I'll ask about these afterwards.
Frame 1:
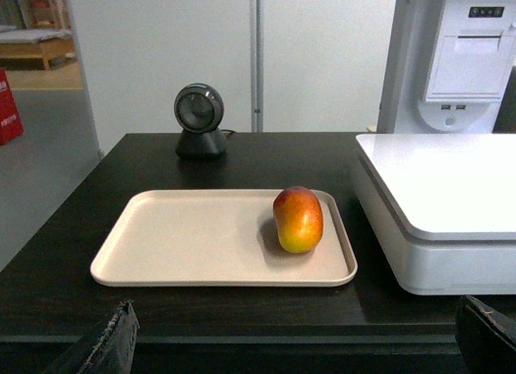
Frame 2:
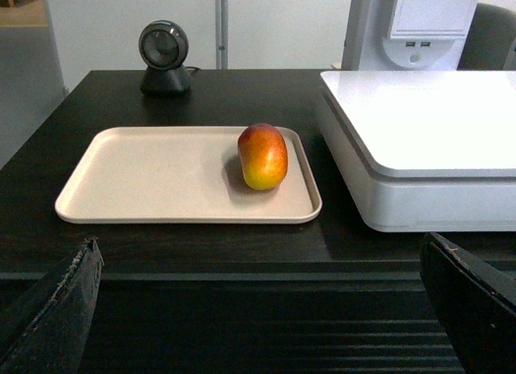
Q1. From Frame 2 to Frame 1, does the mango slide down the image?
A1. Yes.

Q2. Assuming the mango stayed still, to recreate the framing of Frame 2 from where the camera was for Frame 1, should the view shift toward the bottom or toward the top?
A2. Toward the bottom.

